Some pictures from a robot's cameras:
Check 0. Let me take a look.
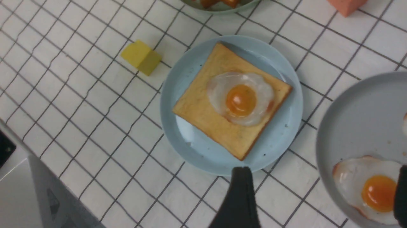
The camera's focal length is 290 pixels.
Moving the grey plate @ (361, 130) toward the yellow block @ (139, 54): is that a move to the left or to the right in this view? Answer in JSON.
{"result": "left"}
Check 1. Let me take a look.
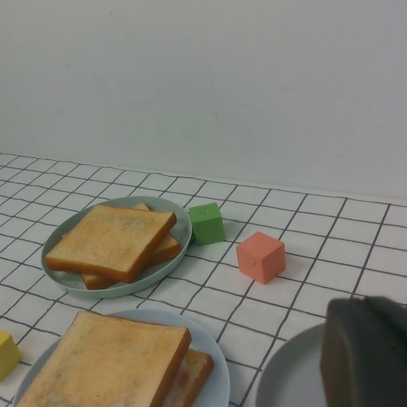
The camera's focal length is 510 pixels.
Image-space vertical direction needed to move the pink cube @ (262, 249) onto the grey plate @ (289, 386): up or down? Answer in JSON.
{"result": "down"}
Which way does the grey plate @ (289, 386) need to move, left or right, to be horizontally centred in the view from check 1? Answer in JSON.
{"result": "left"}
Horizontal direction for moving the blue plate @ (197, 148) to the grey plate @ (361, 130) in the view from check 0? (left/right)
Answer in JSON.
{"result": "right"}
